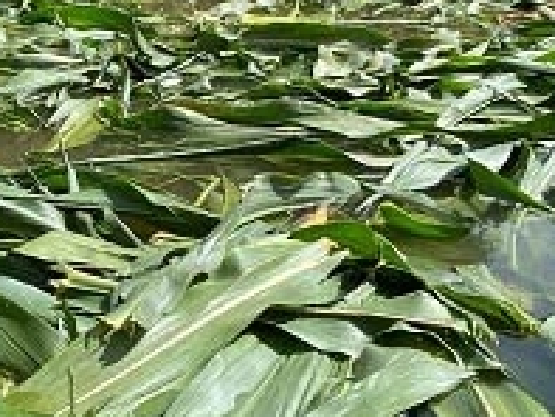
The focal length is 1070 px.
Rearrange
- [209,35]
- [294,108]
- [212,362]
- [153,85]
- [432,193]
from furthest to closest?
[209,35]
[153,85]
[294,108]
[432,193]
[212,362]

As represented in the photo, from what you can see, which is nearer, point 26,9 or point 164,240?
point 164,240

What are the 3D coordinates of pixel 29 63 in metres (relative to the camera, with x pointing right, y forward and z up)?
(-0.70, 2.98, 0.41)

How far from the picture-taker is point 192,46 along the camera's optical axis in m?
3.18

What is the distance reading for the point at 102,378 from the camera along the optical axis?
3.71ft

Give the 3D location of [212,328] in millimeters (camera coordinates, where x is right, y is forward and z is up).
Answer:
(-74, 1222, -136)

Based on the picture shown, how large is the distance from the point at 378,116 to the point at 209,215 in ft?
2.59

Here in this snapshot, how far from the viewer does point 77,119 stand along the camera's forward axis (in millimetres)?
2345

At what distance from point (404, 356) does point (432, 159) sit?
0.78m

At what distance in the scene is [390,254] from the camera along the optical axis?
1390 millimetres

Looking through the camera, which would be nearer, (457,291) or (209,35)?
(457,291)

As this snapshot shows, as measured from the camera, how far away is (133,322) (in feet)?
4.10

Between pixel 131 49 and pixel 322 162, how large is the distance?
1118mm

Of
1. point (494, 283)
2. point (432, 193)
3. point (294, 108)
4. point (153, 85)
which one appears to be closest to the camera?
point (494, 283)

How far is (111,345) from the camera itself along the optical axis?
1.23 metres

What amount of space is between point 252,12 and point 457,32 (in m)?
0.97

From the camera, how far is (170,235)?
1591mm

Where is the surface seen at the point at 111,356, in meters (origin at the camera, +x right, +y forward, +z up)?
(-0.19, 1.21, -0.17)

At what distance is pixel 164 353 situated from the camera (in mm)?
1176

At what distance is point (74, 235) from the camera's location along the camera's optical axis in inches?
59.2

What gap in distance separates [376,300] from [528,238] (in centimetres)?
45

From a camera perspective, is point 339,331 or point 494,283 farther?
point 494,283

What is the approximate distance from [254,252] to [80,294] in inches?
9.2
